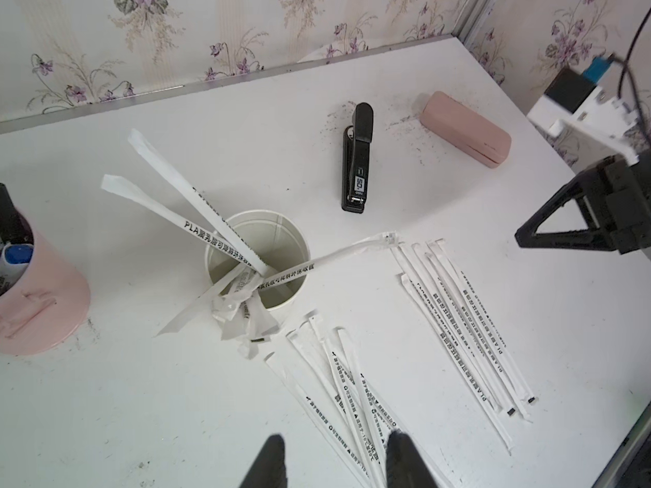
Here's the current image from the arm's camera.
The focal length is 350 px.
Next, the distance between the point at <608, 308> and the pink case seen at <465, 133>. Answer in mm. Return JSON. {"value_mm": 353}
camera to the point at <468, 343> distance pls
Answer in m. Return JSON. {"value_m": 0.45}
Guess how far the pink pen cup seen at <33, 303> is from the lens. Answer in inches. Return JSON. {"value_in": 11}
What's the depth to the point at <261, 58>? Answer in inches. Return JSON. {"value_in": 24}
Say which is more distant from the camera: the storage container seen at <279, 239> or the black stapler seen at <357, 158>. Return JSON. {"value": "black stapler"}
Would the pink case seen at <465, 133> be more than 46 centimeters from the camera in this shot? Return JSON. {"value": true}
